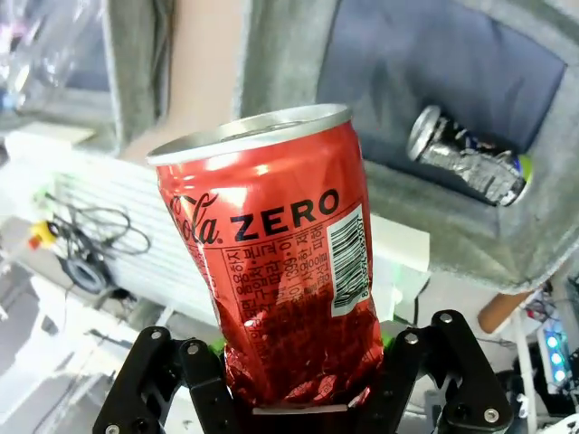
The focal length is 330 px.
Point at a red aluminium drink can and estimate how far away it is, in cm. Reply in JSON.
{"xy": [264, 192], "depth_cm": 7.4}
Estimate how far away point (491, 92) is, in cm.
22.7
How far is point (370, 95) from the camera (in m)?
0.263
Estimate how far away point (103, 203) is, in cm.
67.6
